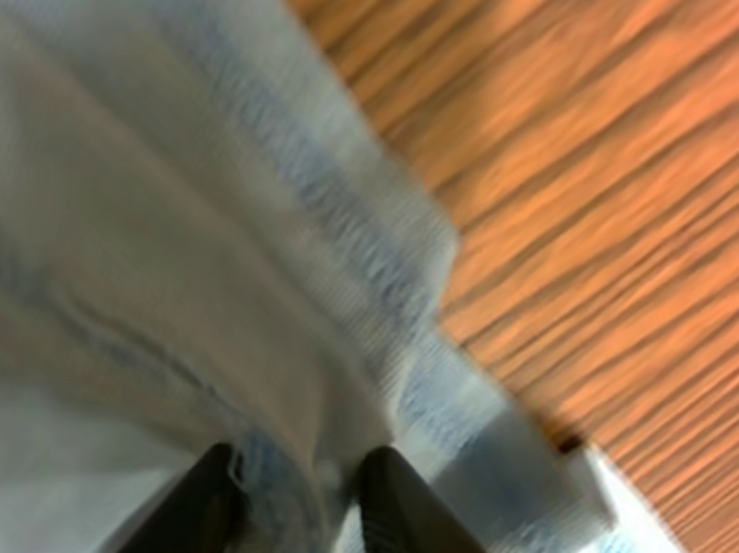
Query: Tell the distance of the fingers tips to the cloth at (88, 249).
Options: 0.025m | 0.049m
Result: 0.049m
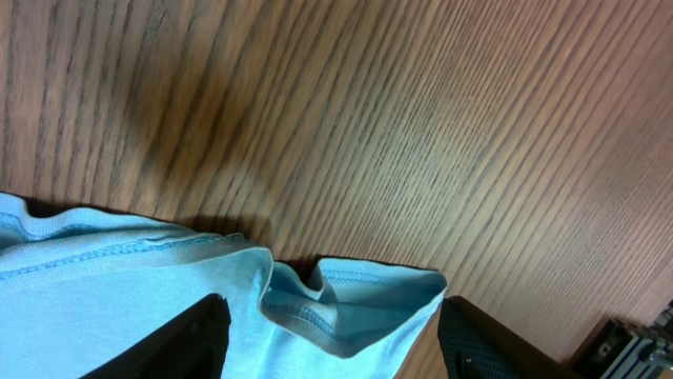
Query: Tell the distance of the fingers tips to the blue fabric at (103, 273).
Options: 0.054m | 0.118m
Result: 0.118m
